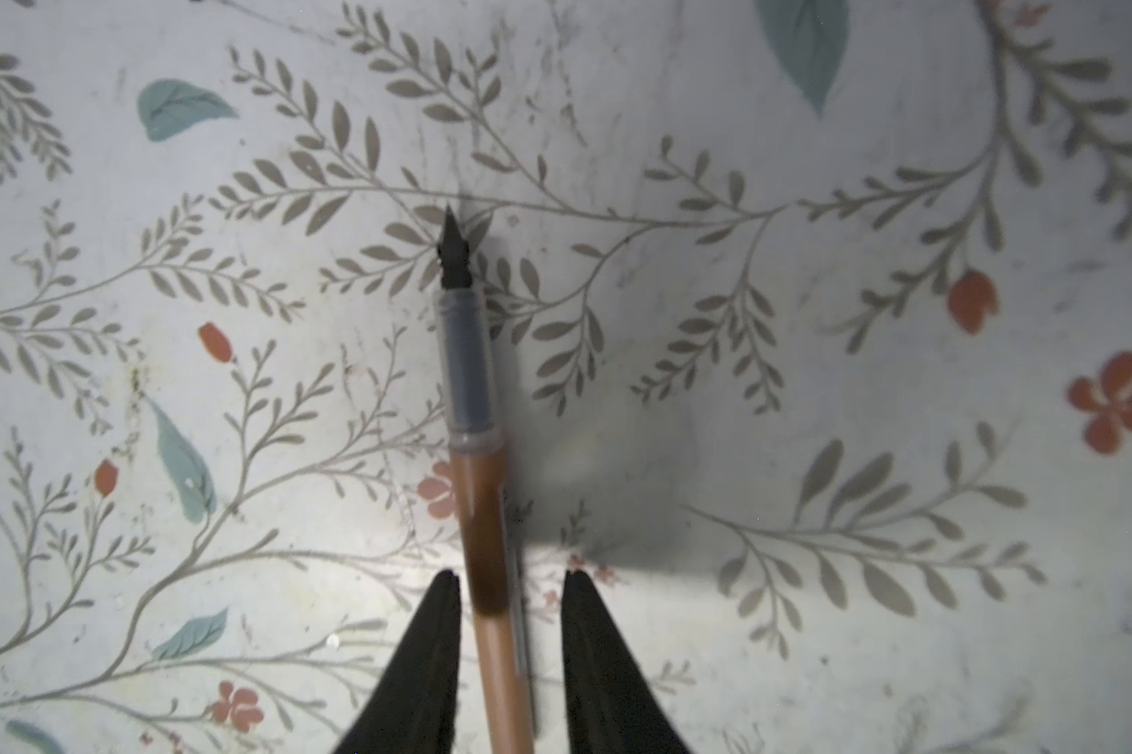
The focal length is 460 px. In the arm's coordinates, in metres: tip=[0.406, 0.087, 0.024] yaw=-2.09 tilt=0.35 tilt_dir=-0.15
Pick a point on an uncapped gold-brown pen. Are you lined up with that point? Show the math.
Uncapped gold-brown pen: pixel (478, 503)
Spot straight below the gripper: (526, 570)
Offset right in the image ≈ -0.010 m
Offset up in the image ≈ 0.017 m
Image right, in the arm's axes = (cos(yaw), sin(yaw)) = (cos(-2.09), sin(-2.09)) = (-0.496, -0.868)
Image up, in the arm's axes = (-sin(yaw), cos(yaw)) = (0.868, -0.496)
Move = offset right × image right + offset up × image up = -0.010 × (-0.496, -0.868) + 0.017 × (0.868, -0.496) = (0.020, 0.000) m
New position = tip + move = (0.406, 0.087) + (0.020, 0.000) = (0.426, 0.087) m
Length of the move = √(0.020² + 0.000²) = 0.02000 m
Lined up (within 0.02 m)? 0.02000 ≥ 0.02, so no
